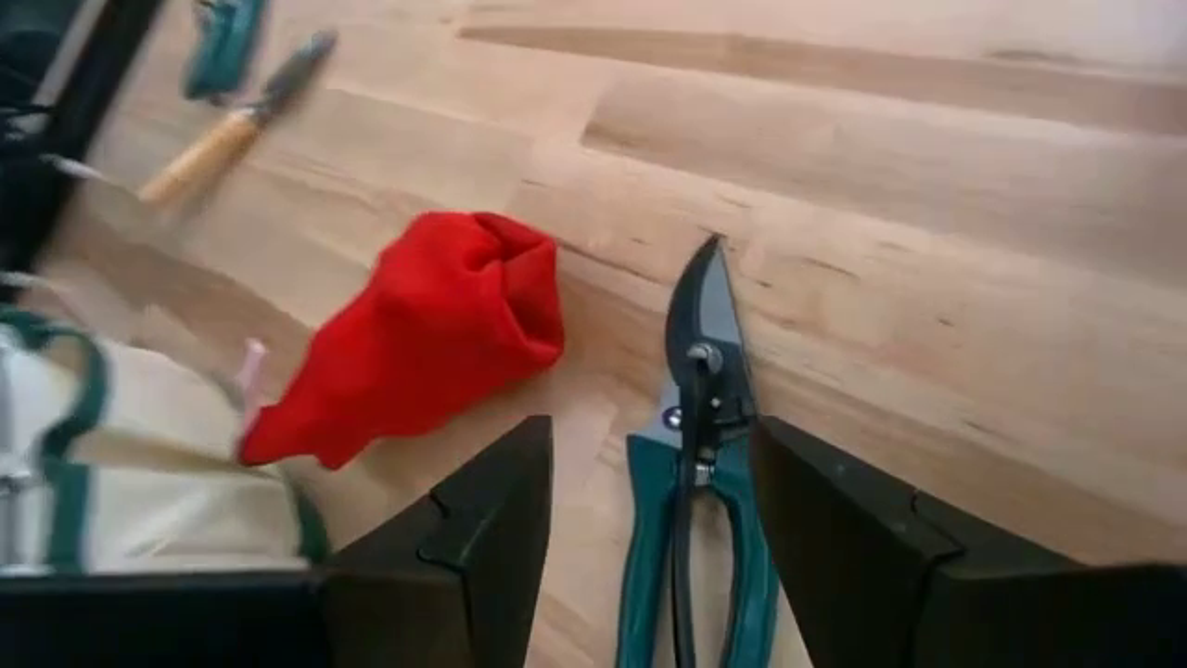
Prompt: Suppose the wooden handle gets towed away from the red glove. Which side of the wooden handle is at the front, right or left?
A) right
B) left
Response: B

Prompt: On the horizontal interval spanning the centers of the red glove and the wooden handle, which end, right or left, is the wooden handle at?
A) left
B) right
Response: A

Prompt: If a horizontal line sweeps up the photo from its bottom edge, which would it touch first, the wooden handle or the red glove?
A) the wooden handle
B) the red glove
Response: B

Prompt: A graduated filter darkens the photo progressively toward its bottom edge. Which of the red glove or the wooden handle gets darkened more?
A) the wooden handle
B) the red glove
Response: B

